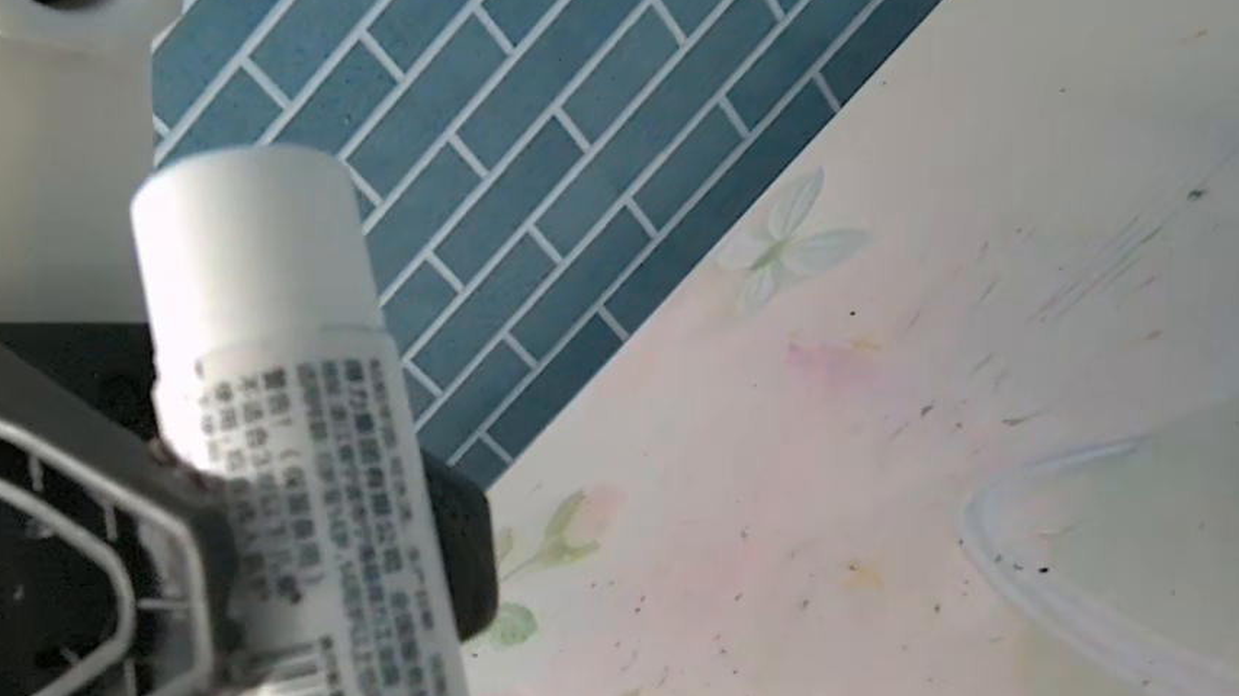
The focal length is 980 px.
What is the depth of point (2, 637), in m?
0.130
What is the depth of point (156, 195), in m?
0.095
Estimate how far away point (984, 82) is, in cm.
56.7
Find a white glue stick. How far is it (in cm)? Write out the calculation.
Pixel: (343, 692)
Opposite edges: (234, 689), (459, 642)
Span in the image = sqrt((459 - 234)**2 + (689 - 642)**2) = 230 px
True span ~ 2.1 cm
Depth = focal length * true span / span in the image = 980 * 2.1 / 230 = 8.9 cm
